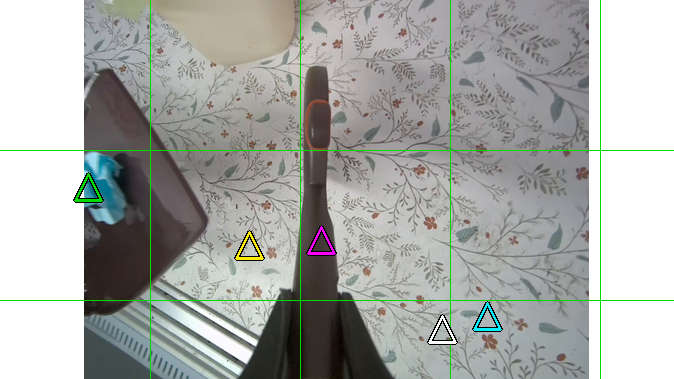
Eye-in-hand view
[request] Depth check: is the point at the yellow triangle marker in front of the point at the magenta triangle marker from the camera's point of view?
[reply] no
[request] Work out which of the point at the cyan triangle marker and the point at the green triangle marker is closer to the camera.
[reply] Going with the point at the green triangle marker.
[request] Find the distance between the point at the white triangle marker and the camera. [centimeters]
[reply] The camera is 31.9 centimetres from the point at the white triangle marker.
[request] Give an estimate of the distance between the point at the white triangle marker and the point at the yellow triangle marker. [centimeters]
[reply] Estimated: 31.0 centimetres.
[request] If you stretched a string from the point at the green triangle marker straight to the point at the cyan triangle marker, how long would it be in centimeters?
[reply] It comes to 46.2 centimetres.
